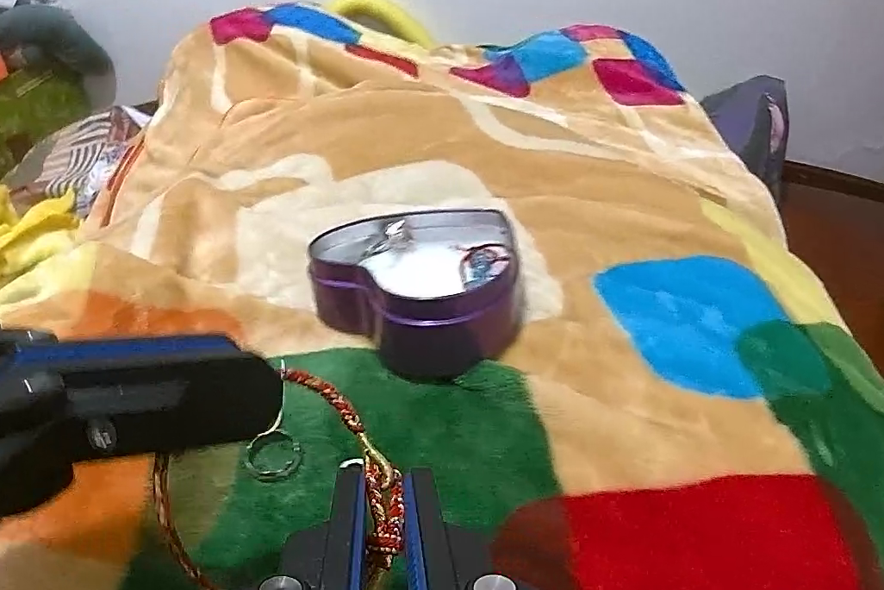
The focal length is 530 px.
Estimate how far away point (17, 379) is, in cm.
6.9
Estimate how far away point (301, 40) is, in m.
0.62
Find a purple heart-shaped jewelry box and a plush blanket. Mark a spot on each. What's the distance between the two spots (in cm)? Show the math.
Purple heart-shaped jewelry box: at (426, 335), depth ≈ 20.2 cm
Plush blanket: at (685, 444), depth ≈ 16.5 cm
Offset in the image plane ≈ 9.9 cm
Depth offset = 20.2 − 16.5 = 3.7 cm
Total distance = √(offset in the image plane² + depth offset²) = √(9.9² + 3.7²) = 10.6 cm
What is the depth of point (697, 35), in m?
1.12
